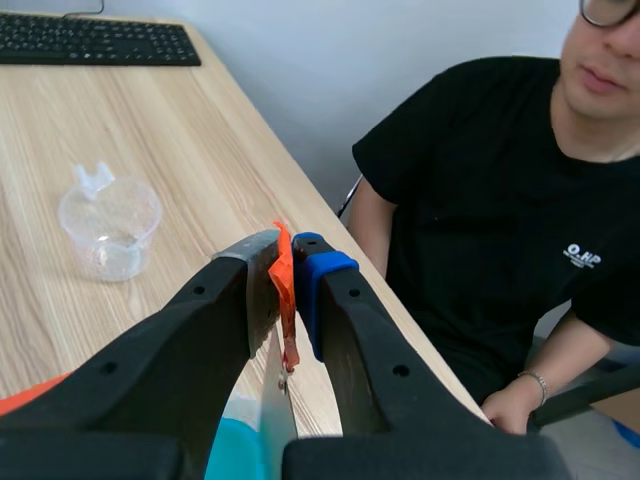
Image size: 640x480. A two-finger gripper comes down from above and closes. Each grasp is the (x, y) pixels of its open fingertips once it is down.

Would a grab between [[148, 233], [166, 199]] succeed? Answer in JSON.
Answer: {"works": false, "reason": "finger_hits_object"}

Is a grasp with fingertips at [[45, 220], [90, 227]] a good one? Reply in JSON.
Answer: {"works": true}

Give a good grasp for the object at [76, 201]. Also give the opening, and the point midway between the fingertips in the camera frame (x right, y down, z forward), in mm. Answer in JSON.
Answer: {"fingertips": [[85, 221], [168, 216]], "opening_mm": 84, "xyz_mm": [-218, -22, 430]}

